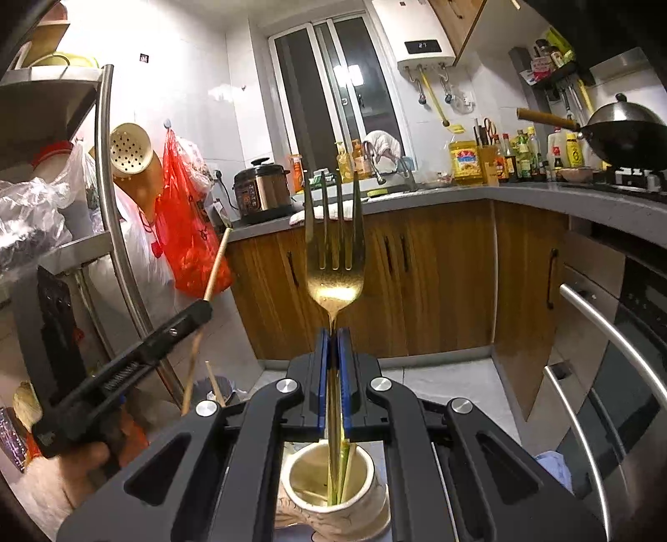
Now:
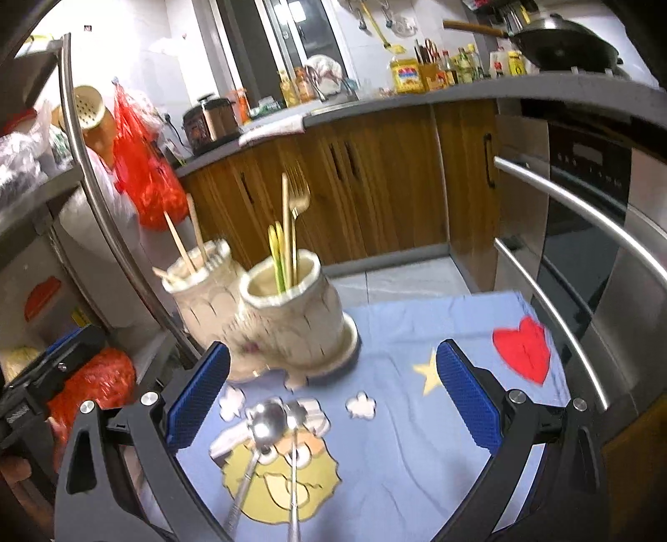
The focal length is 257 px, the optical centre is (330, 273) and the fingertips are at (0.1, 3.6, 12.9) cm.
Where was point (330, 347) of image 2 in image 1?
[363, 527]
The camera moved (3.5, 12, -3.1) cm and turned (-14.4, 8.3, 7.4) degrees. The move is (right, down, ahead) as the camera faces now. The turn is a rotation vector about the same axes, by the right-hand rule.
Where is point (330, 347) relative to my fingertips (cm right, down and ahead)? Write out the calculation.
Match in image 1: (363, 527)
Lens distortion: too large to triangulate
Estimated depth: about 25.0 cm
Right of the camera: about 0.0 cm
Down from the camera: about 7.4 cm
From the fingertips = (right, down, depth) - fingertips = (0.0, 7.4, 25.0) - (0.1, 3.6, 12.9) = (-0.1, 3.8, 12.1) cm
Would the fingertips close on that exact spot? no
